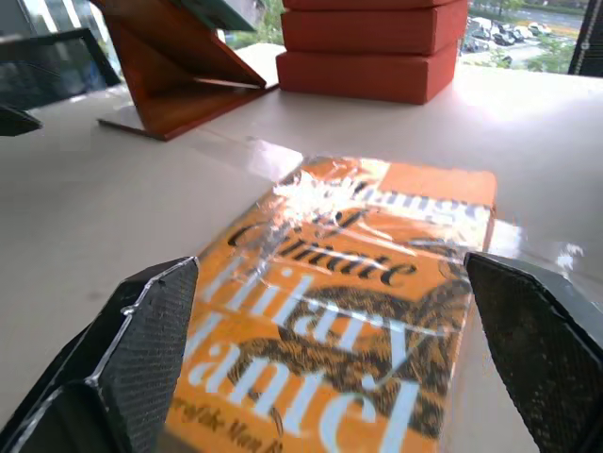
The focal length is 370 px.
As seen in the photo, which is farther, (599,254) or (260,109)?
(260,109)

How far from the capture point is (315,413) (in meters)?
0.14

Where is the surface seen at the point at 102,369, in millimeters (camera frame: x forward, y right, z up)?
(58, -31, -23)

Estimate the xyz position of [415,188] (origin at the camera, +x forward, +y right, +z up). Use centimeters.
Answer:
(26.1, 8.3, 2.6)

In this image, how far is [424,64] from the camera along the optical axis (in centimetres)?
43.5

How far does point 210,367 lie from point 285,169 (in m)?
0.23

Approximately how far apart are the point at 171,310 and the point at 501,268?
0.08m

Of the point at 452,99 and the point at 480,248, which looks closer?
the point at 480,248

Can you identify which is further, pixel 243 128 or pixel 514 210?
pixel 243 128

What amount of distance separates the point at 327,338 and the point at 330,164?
172mm

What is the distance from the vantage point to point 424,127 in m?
0.40

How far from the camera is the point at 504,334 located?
0.270ft

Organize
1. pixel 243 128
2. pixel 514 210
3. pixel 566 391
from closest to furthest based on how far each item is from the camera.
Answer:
pixel 566 391 < pixel 514 210 < pixel 243 128

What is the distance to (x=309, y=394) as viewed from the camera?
0.472 feet

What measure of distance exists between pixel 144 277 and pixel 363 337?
112mm

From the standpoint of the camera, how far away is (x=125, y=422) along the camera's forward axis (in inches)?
2.51

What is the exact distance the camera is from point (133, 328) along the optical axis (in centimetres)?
6.7

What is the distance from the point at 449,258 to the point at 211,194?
0.684ft

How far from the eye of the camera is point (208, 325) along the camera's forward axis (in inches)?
7.21

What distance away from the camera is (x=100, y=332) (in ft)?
0.21

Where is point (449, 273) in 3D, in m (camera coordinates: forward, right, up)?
(0.193, 0.080, -0.025)

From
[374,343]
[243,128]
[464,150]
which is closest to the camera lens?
[374,343]

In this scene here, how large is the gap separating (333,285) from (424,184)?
0.12 meters
